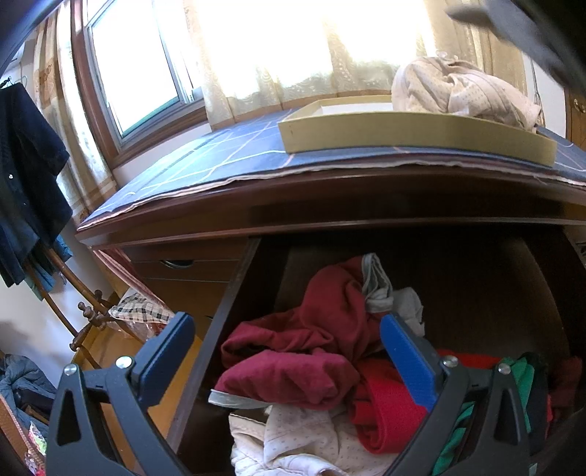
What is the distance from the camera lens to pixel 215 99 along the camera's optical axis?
604 millimetres

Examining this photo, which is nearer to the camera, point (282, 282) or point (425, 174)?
point (425, 174)

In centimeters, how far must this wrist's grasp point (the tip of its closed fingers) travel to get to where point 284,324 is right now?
4.1

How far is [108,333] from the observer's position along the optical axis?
3.248 feet

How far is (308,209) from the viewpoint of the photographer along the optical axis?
171mm

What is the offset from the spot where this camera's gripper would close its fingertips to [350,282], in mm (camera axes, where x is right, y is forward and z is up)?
(48, 32, 10)

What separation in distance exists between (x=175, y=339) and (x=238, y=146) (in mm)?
272

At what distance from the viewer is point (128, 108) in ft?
2.560

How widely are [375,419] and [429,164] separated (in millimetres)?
168

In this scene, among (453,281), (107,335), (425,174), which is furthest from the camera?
(107,335)

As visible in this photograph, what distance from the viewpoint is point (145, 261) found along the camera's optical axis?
354mm

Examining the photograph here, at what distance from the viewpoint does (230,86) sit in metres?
0.570

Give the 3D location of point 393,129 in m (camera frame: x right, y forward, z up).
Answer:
(0.086, 0.147, 0.097)

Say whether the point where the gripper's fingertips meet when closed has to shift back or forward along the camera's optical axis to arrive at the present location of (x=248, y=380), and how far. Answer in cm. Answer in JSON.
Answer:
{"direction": "back", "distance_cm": 2.5}

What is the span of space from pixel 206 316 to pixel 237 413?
0.337 meters

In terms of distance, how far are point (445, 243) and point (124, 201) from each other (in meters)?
0.455

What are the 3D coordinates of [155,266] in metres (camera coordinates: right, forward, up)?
(-0.240, 0.357, -0.029)

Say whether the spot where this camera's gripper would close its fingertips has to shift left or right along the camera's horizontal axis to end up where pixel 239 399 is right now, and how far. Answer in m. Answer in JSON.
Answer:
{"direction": "left", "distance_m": 0.028}

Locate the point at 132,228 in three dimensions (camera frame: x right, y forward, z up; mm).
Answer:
(-195, 234, 28)

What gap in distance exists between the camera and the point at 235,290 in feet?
0.585

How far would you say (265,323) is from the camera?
16.4 cm

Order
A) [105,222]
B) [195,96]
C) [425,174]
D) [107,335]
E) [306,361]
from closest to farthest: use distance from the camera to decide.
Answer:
[306,361]
[425,174]
[105,222]
[195,96]
[107,335]

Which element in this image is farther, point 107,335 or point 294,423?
point 107,335

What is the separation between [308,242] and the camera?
1.058 ft

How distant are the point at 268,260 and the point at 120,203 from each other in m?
0.233

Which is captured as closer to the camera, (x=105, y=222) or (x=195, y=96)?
(x=105, y=222)

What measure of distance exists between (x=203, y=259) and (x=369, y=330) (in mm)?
243
